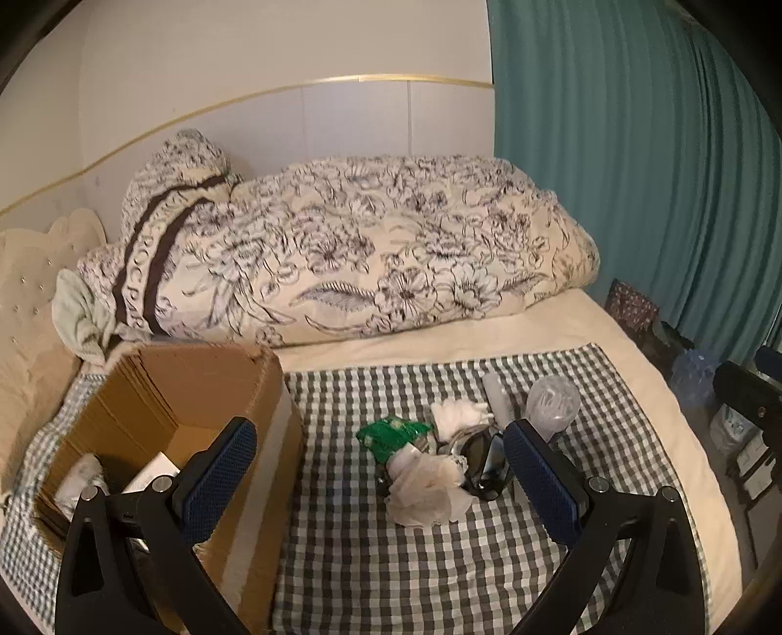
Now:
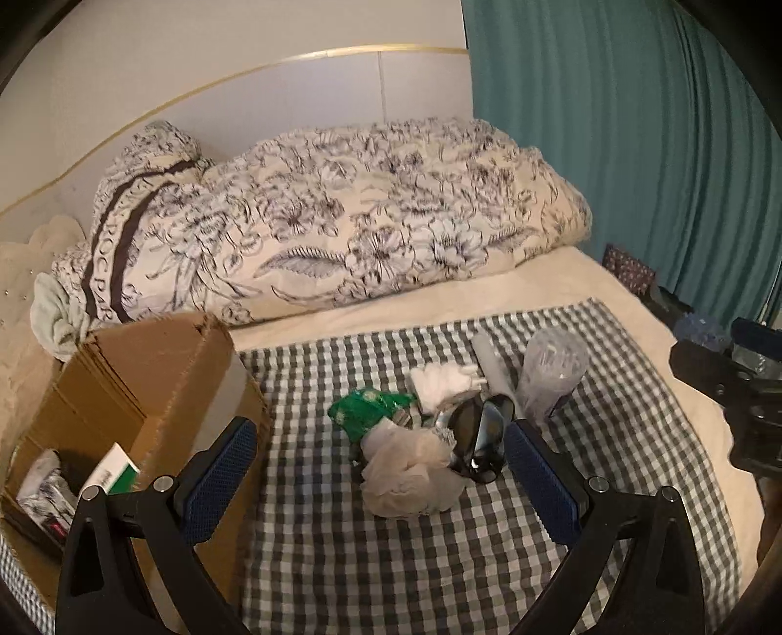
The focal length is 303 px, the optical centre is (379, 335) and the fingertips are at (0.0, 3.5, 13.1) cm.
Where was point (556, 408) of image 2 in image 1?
[551, 442]
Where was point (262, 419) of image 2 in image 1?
[300, 439]
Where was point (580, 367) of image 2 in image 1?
[573, 409]
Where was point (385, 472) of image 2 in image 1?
[408, 489]
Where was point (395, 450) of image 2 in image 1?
[418, 471]
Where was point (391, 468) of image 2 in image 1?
[414, 486]
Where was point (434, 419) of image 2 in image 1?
[449, 446]
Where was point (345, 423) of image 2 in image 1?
[373, 445]
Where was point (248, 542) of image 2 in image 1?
[282, 544]
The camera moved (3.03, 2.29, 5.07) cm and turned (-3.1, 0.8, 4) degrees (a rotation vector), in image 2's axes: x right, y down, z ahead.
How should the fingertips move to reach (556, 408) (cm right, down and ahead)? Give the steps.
Same point in image 1: (551, 442)
Lens distortion: too large to triangulate
Depth ≈ 26.1 cm
Right of the camera ≈ 17.9 cm
Down from the camera ≈ 7.4 cm
Offset = (right, down, depth) − fingertips = (17.9, 7.4, 26.1) − (0.0, 3.5, 13.1) = (17.9, 3.9, 13.0) cm
Would closing now pinch that exact spot? no
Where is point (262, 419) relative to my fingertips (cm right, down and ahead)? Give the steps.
Same point in image 1: (300, 439)
Lens distortion: too large to triangulate
Depth ≈ 28.4 cm
Right of the camera ≈ -11.9 cm
Down from the camera ≈ 8.6 cm
Offset = (right, down, depth) − fingertips = (-11.9, 8.6, 28.4) − (0.0, 3.5, 13.1) = (-11.9, 5.1, 15.3) cm
Would closing now pinch that exact spot? no
